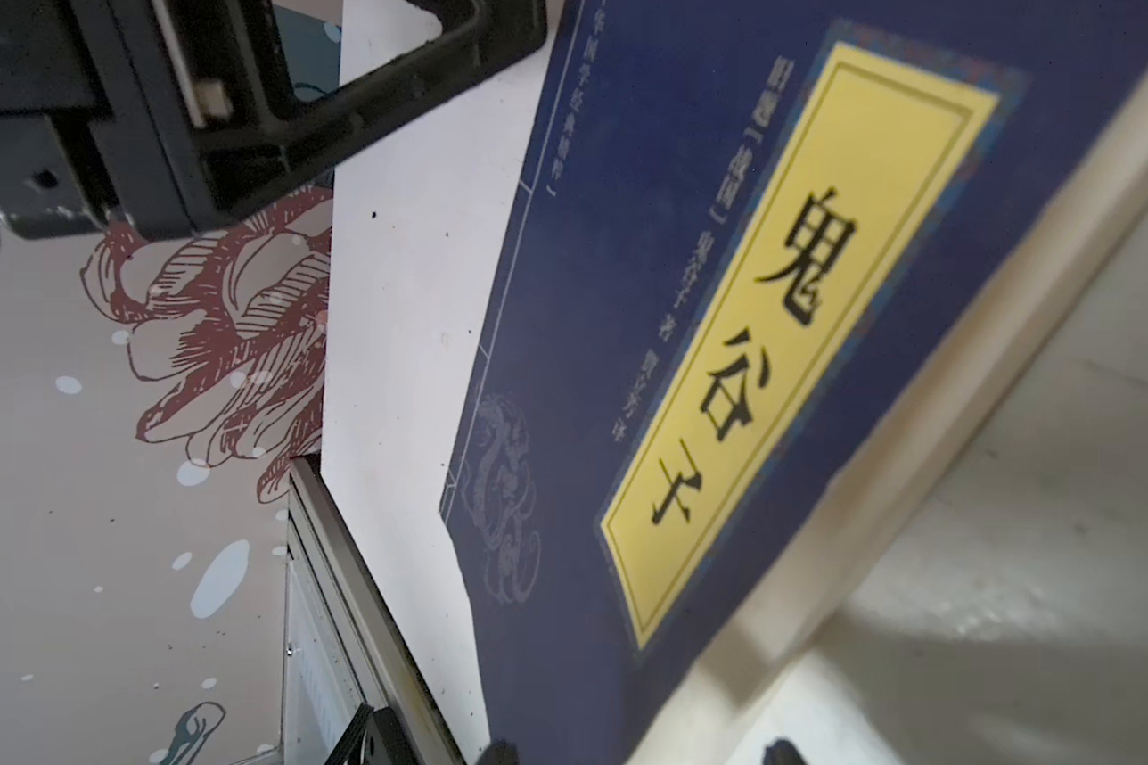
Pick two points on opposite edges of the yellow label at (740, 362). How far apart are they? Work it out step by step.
Physical size ≈ 9.4 cm
Edge pixels: (616, 568), (918, 70)
Size in pixels = √((918 − 616)² + (568 − 70)²) = 582 px
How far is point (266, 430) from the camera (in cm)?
42.9
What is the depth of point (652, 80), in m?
0.12
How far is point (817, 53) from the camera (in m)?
0.09
